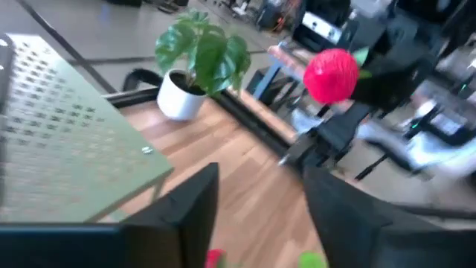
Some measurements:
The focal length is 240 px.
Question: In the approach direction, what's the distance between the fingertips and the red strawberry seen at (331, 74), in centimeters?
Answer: The fingertips would draw level with the red strawberry seen at (331, 74) after a forward move of 4 cm.

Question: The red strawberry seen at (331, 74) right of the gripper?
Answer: Yes

